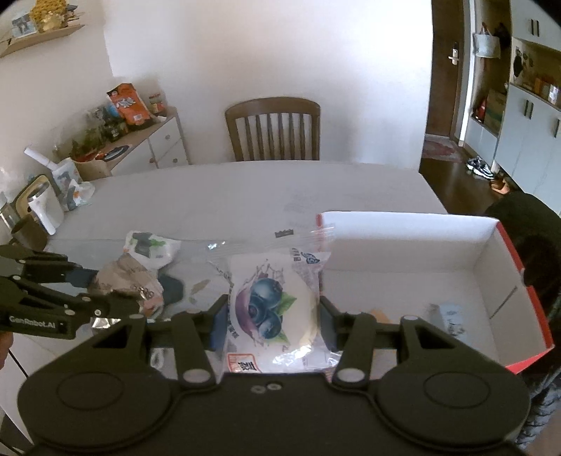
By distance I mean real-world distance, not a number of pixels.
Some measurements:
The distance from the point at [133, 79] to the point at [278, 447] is 1558 millimetres.
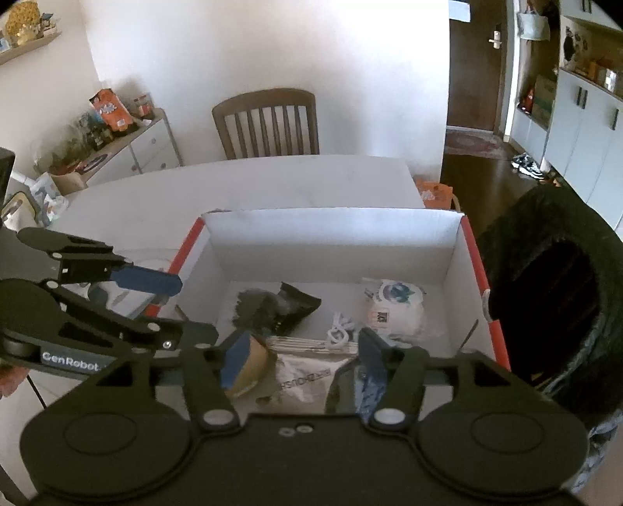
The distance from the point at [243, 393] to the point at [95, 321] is 173 millimetres.
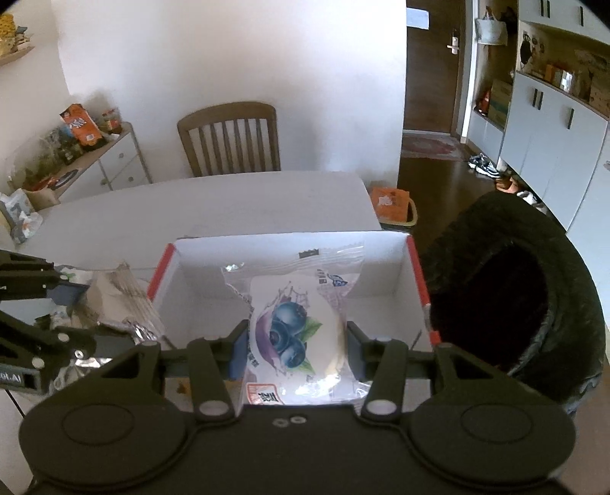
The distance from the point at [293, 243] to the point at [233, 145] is 1083 millimetres.
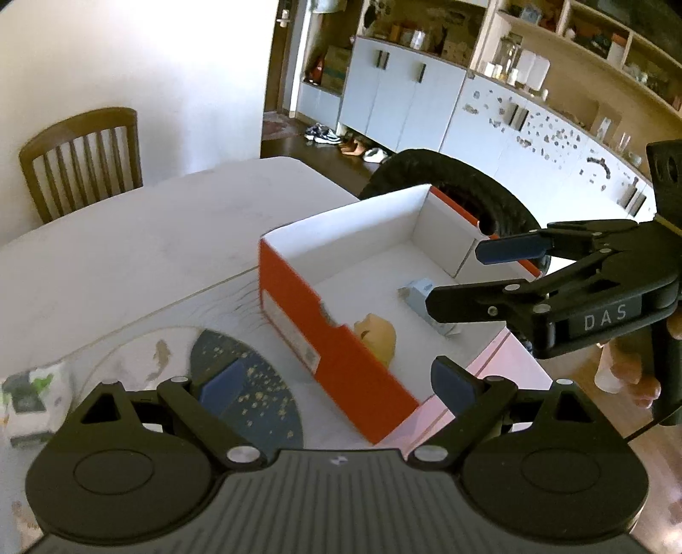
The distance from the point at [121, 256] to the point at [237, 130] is 1023 millimetres.
